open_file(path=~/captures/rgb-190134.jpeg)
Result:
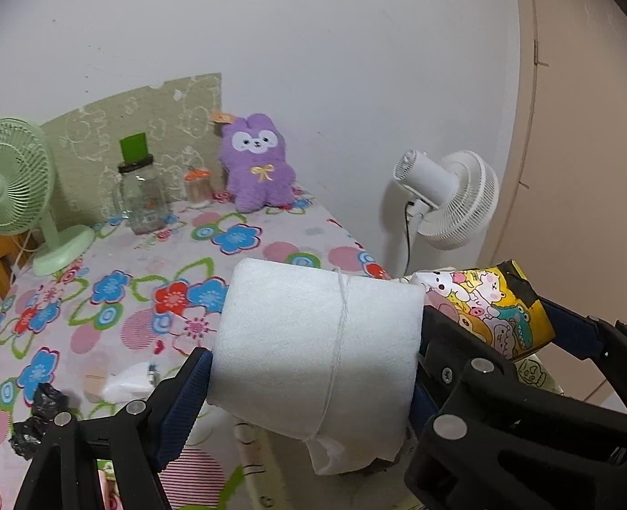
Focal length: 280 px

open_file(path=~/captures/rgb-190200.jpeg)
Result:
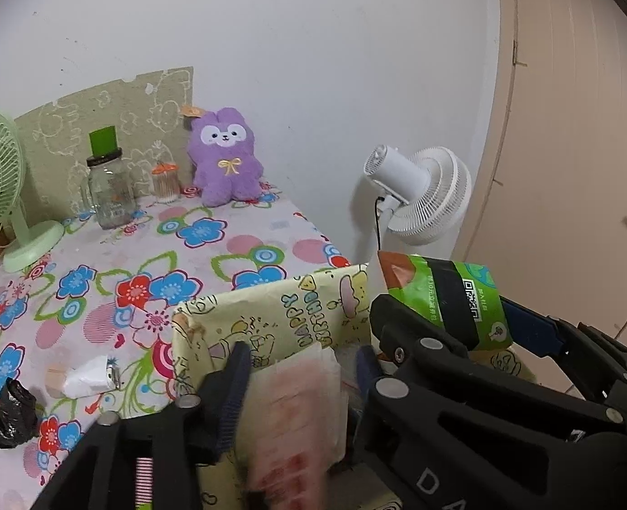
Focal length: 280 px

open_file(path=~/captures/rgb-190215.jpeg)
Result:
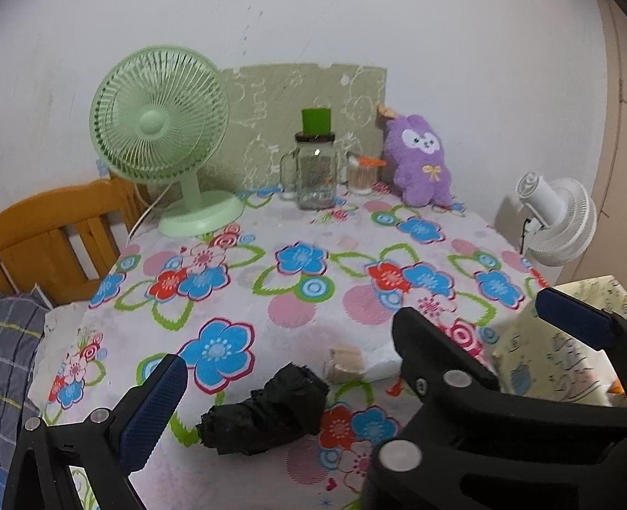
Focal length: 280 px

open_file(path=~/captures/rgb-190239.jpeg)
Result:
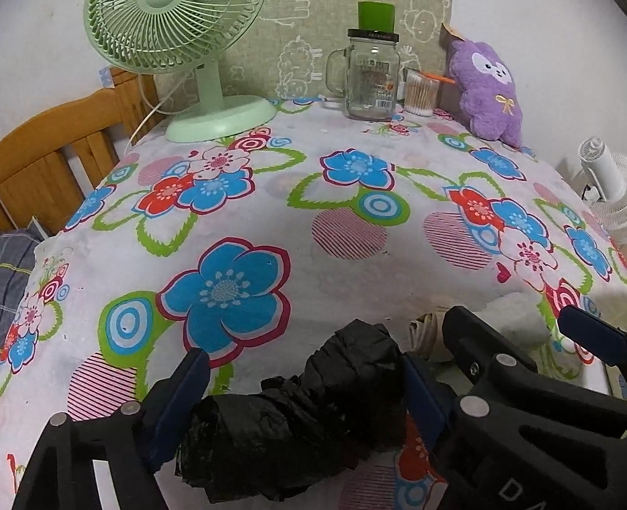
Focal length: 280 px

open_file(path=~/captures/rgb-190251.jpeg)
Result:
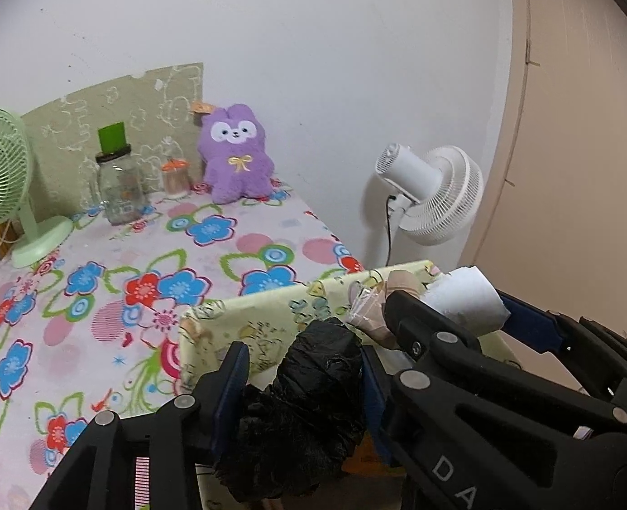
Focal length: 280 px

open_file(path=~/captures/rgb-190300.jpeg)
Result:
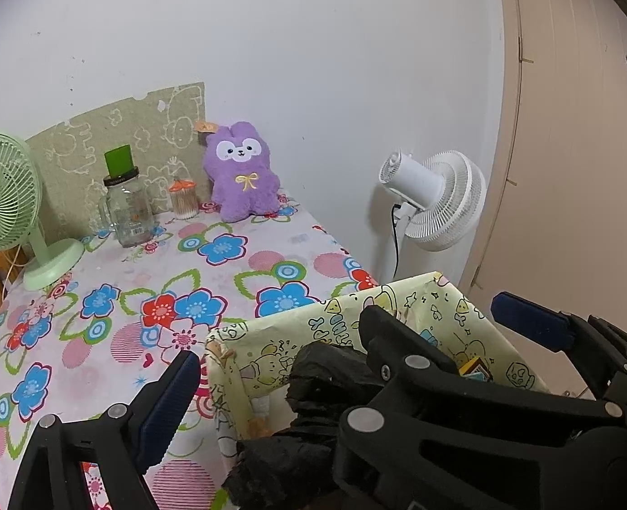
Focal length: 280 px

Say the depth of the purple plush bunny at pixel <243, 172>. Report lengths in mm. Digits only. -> 504
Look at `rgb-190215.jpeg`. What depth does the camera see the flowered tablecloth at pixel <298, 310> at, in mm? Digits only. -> 306
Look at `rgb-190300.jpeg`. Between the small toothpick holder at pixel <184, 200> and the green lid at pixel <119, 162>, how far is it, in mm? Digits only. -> 167
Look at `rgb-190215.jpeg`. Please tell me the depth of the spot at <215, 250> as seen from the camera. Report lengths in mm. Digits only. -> 411
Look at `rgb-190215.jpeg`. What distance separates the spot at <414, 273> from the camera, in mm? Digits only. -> 358
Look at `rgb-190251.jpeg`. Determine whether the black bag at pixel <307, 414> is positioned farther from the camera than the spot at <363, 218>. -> No.
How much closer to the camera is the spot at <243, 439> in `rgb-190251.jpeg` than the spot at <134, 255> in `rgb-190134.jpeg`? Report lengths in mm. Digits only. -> 326
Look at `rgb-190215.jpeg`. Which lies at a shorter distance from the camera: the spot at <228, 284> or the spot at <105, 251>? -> spot at <228, 284>
